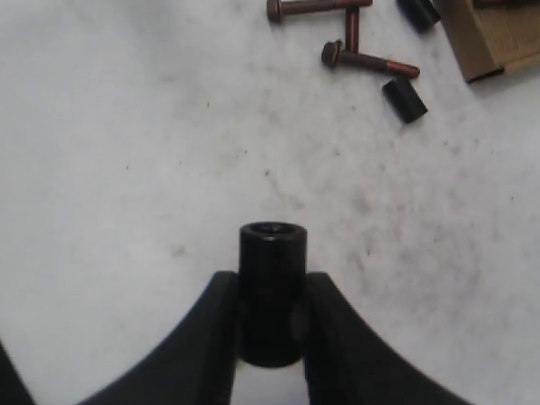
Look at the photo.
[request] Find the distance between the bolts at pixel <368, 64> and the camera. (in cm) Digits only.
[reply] 33.0
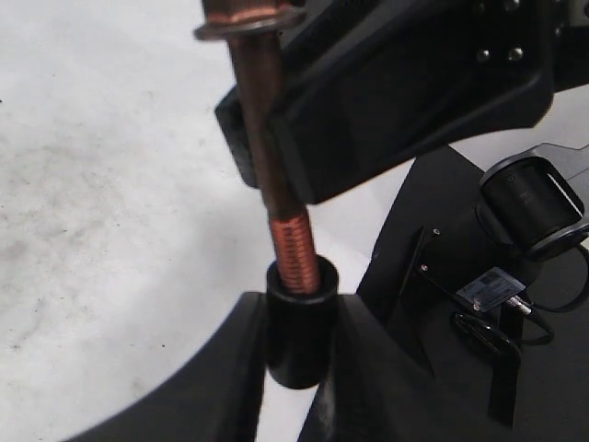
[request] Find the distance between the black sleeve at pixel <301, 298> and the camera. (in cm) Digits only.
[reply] 10.2
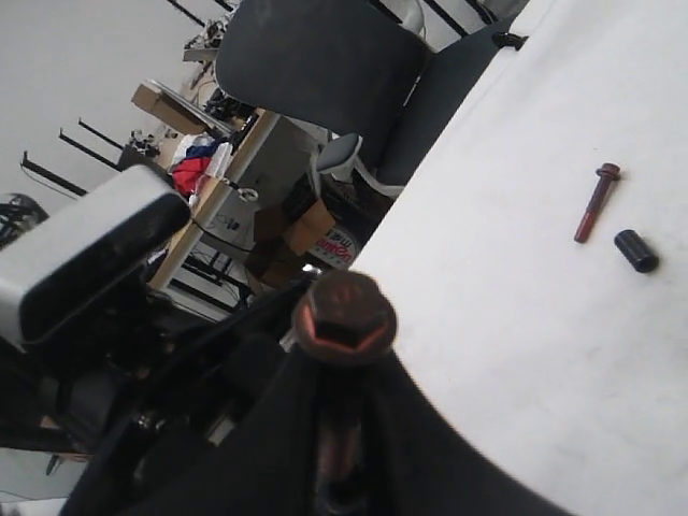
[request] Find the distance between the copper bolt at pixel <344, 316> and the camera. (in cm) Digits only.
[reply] 9.7
